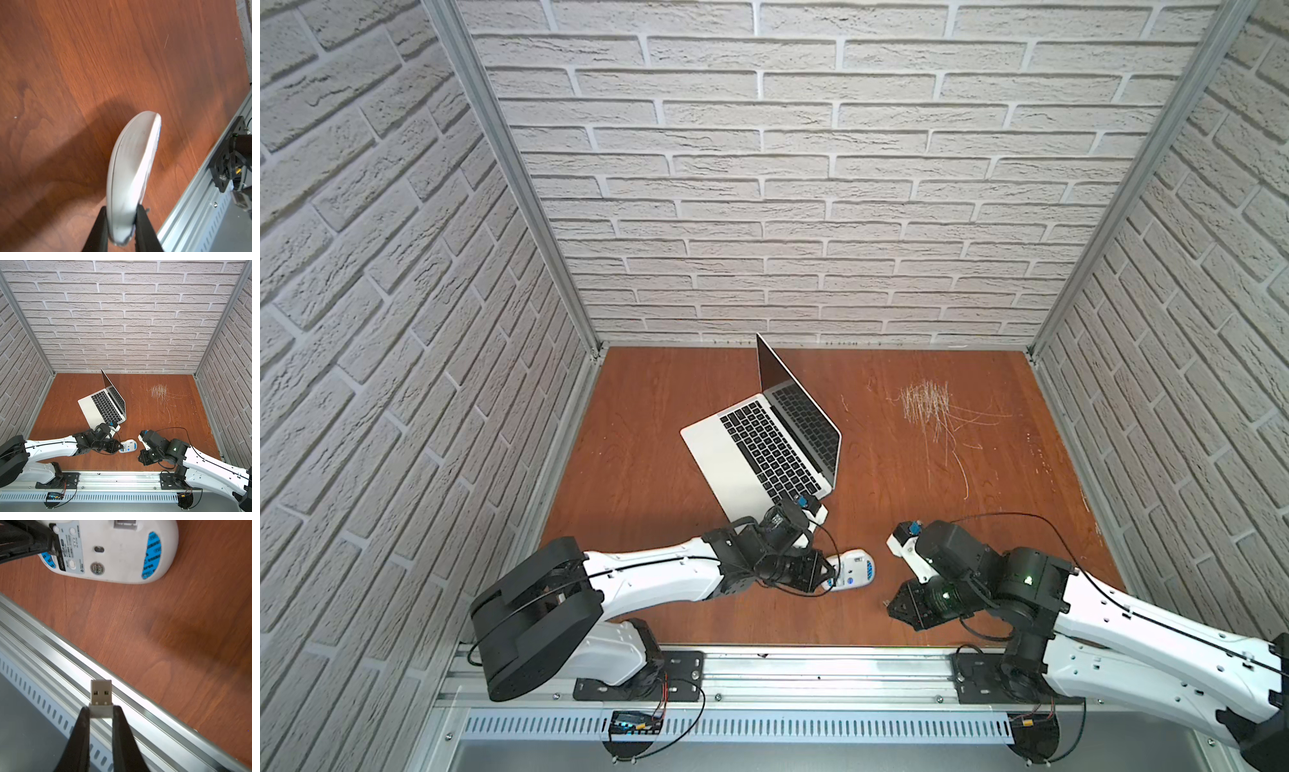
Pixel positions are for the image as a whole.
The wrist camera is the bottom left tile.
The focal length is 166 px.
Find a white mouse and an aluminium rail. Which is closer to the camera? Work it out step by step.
White mouse: at (118, 541), depth ~ 12.2 cm
Aluminium rail: at (54, 656), depth ~ 22.7 cm
Depths: 12.2 < 22.7
Answer: white mouse
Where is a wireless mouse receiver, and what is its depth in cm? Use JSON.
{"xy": [101, 692], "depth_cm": 9.8}
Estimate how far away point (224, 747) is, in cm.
14.6
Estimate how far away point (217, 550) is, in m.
0.124
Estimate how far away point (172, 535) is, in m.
0.115
